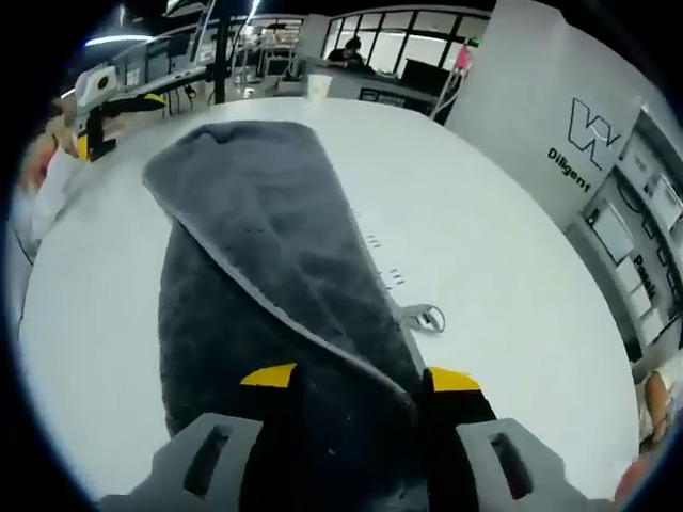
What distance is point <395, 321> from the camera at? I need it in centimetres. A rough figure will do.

About 16 centimetres.

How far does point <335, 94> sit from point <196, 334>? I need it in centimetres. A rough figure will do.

About 247 centimetres.

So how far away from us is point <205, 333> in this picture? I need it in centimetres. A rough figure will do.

About 12 centimetres.

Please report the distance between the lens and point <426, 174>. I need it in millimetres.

About 339 millimetres.

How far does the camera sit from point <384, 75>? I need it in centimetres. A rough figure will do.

About 204 centimetres.

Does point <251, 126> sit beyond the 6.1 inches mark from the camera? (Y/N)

Y.

